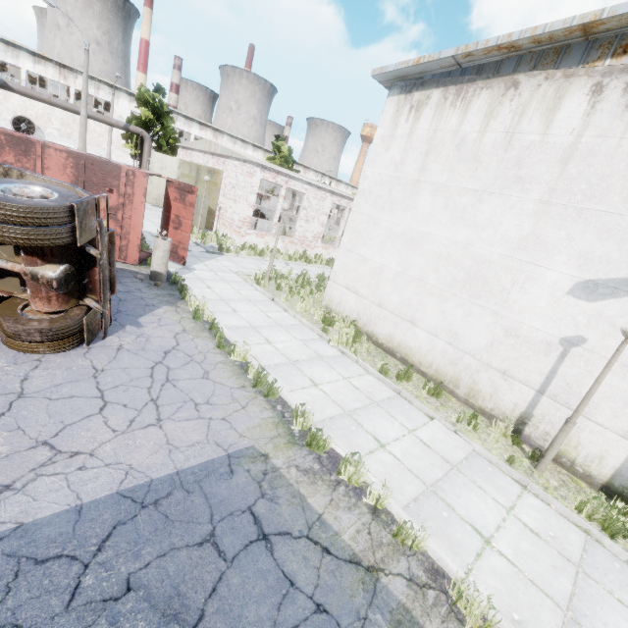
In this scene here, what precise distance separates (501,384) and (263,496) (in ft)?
21.4

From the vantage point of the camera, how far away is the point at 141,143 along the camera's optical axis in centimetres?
2723

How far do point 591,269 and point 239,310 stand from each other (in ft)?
29.3

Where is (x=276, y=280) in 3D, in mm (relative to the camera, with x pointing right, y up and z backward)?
(-1698, 1522, -14117)

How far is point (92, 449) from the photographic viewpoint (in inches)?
162

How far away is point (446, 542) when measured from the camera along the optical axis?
173 inches

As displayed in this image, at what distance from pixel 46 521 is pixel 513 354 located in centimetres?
889

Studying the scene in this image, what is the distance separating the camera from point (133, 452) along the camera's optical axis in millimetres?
4262

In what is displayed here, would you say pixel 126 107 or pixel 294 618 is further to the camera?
pixel 126 107

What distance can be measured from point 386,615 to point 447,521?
1865 millimetres

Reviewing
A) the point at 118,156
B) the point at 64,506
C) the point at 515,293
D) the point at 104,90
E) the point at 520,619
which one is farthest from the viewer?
the point at 118,156

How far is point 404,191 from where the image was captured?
9766 mm

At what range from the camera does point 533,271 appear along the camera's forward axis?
24.1 ft

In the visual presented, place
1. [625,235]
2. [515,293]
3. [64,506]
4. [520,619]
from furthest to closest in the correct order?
[515,293] → [625,235] → [520,619] → [64,506]

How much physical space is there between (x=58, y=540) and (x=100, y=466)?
0.90 m

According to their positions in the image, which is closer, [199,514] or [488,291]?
[199,514]

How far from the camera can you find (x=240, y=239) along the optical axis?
1986 cm

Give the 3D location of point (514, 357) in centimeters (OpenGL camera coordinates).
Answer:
(489, -106, -764)

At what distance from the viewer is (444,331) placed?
888cm

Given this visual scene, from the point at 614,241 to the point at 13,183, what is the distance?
1081 cm

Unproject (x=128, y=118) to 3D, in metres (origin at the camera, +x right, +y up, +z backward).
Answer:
(-16.14, 16.99, -27.25)

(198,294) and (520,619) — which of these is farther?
(198,294)

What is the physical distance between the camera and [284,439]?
17.5 feet
